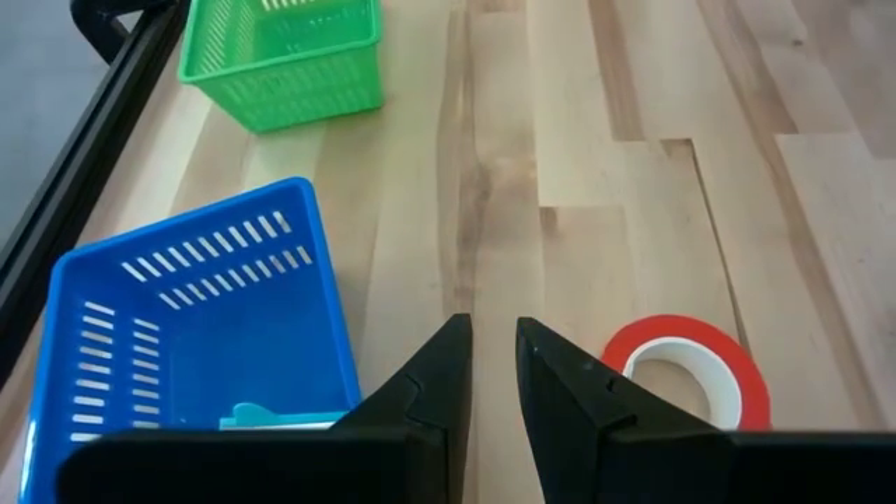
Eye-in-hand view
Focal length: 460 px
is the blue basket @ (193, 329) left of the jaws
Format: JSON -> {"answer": true}
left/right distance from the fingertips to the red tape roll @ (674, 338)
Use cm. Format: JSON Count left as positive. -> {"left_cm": -8}
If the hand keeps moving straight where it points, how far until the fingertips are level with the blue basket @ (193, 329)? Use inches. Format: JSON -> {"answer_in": 4}
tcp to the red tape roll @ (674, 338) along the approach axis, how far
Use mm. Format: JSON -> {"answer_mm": 62}
